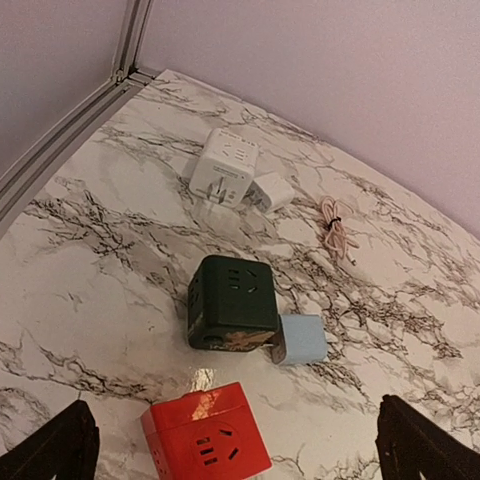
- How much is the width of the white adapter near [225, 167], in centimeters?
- Roughly 5.5 centimeters.
